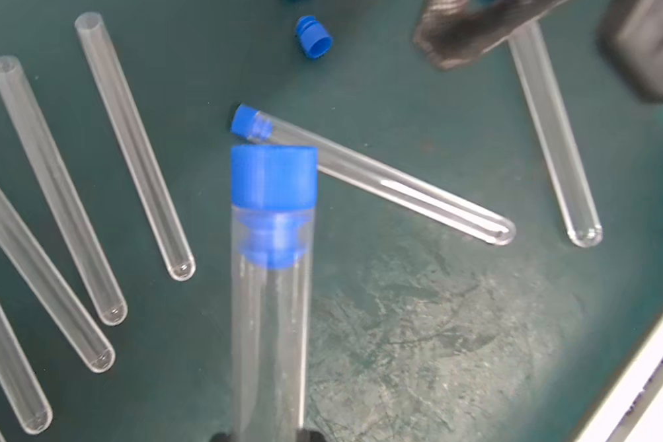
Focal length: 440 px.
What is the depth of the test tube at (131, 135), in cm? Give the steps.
Actual size ≈ 15.6 cm
Opposite edges: (85, 12), (186, 279)
Size in pixels = √((186 − 85)² + (279 − 12)²) = 285 px
Distance = focal length × actual size / size in pixels = 440 × 15.6 / 285 = 24.1 cm
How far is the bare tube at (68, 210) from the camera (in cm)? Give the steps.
Actual size ≈ 15.6 cm
Opposite edges: (0, 56), (118, 323)
Size in pixels = √((118 − 0)² + (323 − 56)²) = 292 px
Distance = focal length × actual size / size in pixels = 440 × 15.6 / 292 = 23.5 cm
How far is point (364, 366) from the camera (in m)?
0.225
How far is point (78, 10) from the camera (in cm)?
25.7
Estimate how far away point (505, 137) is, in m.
0.251
